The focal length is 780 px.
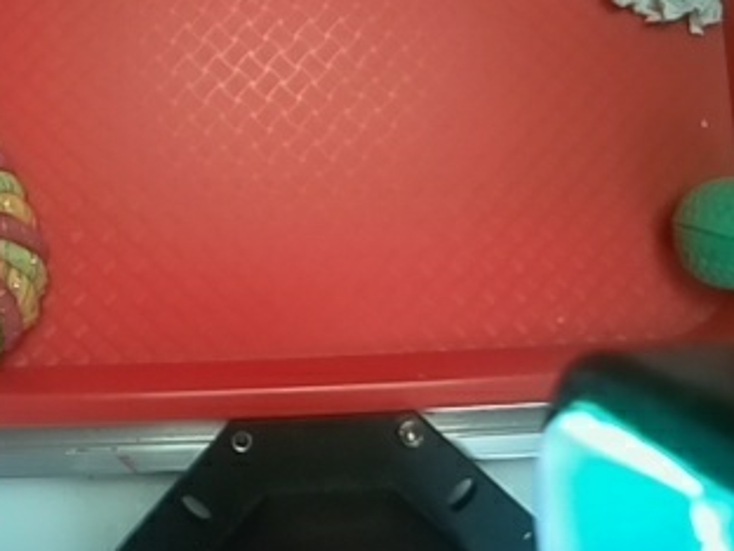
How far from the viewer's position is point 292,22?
0.283 metres

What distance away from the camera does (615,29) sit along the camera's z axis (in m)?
0.302

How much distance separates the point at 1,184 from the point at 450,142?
0.544ft

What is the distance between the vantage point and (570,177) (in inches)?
11.83

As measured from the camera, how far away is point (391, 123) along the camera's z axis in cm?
29.0

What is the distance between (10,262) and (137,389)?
0.064 metres

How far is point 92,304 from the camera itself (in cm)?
27.4

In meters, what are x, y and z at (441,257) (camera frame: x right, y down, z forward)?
(0.028, -0.006, 0.294)

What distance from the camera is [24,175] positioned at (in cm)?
26.8

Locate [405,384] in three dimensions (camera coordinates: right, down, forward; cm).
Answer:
(1.3, 3.8, 27.6)

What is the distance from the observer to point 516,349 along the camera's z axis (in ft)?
0.973

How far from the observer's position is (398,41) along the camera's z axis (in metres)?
0.289

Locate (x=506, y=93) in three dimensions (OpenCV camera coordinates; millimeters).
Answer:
(53, -69, 296)

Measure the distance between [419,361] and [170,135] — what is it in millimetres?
122

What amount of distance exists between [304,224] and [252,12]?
82 millimetres

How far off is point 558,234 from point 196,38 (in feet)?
0.505

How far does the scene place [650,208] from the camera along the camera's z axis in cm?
30.5

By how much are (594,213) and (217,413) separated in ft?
0.517
